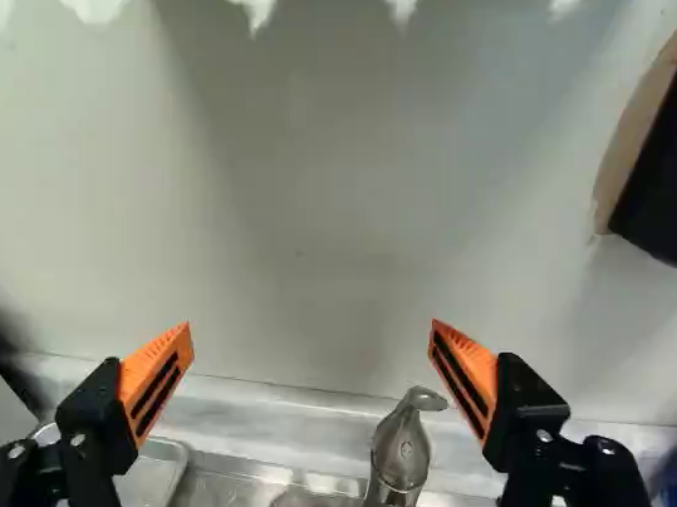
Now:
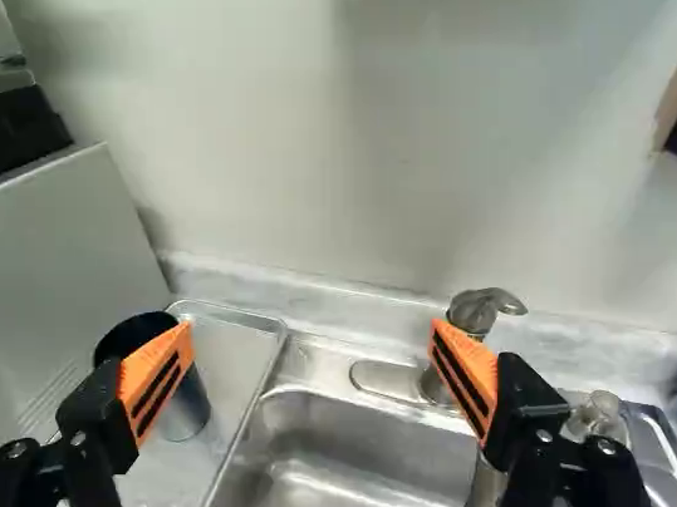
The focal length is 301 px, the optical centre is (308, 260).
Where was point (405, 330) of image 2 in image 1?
[340, 444]
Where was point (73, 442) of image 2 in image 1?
on the gripper
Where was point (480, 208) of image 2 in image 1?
[401, 301]
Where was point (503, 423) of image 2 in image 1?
on the gripper
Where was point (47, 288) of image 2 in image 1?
out of view
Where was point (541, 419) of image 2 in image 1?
on the gripper
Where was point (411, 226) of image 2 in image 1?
[324, 322]
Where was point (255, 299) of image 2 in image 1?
hidden
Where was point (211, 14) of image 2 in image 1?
[22, 80]
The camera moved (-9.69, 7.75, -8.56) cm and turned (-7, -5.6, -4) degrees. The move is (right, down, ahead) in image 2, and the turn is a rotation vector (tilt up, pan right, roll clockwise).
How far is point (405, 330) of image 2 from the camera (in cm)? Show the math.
Same point in image 1: (340, 444)
Lens distortion: small
Without the rotation = (340, 444) rotated by (7, 5.6, 4) degrees = (356, 401)
Shift in y = 401 − 330 = 71 px
Pixels from centre = 401 − 260 = 141 px
Depth = (focal length × move down − pixels from centre × move ahead) / shift = (301 × 7.75 − 141 × (-8.56)) / 71 = (2332.75 − (-1206.96)) / 71 = 3539.71 / 71 = 49.9 cm
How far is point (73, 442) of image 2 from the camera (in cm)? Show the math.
Same point in image 1: it moves with the camera, so can't triangulate
Estimated depth ≈ 10.0 cm
